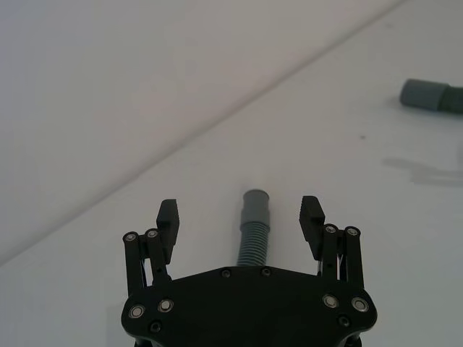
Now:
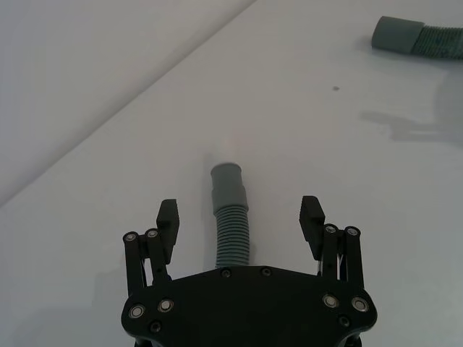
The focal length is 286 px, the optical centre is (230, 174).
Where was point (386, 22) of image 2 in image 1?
[412, 83]
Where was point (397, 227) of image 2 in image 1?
[407, 259]
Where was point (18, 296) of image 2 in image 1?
[84, 276]
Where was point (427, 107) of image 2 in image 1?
[452, 156]
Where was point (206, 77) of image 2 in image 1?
[250, 126]
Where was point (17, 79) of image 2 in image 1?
[113, 120]
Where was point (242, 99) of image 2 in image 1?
[278, 144]
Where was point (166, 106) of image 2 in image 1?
[215, 147]
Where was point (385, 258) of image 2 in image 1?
[391, 285]
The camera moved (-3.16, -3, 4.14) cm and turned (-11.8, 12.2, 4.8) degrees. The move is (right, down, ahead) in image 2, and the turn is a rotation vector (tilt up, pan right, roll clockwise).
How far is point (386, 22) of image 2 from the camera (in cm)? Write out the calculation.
In image 1: (412, 83)
Lens distortion: small
Without the rotation = (412, 83) rotated by (11.8, -12.2, -4.8) degrees = (338, 14)
Parallax in x = 338 - 386 = -48 px
Pixels from centre = 338 - 230 = 108 px
Depth = (focal length * move right - pixels from centre * move ahead) / parallax = (286 * (-3.16) - 108 * 4.14) / (-48) = (-903.76 - 447.12) / (-48) = -1350.88 / (-48) = 28.1 cm
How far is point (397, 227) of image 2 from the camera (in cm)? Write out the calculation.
In image 1: (407, 259)
Lens distortion: small
Without the rotation = (407, 259) rotated by (11.8, -12.2, -4.8) degrees = (331, 182)
Parallax in x = 331 - 397 = -66 px
Pixels from centre = 331 - 230 = 101 px
Depth = (focal length * move right - pixels from centre * move ahead) / parallax = (286 * (-3.16) - 101 * 4.14) / (-66) = (-903.76 - 418.14) / (-66) = -1321.9 / (-66) = 20.0 cm
